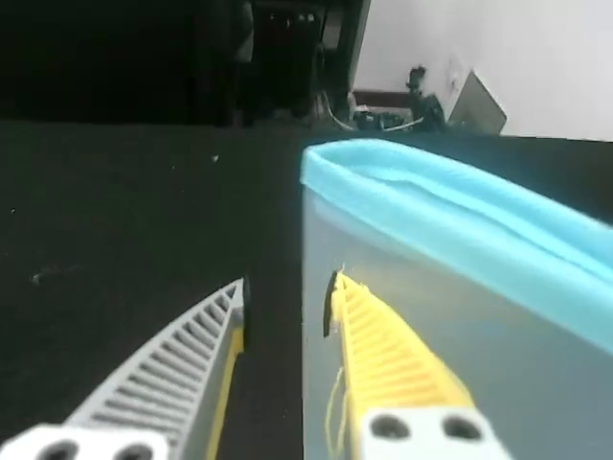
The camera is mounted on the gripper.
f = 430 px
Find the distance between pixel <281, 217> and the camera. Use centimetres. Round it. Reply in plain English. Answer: Relative to the camera, pixel <281, 217> sits at a depth of 41 cm.
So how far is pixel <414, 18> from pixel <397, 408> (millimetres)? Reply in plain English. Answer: A string stretched from pixel <414, 18> to pixel <397, 408> would measure 1628 mm.
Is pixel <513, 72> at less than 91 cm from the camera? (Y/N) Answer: N
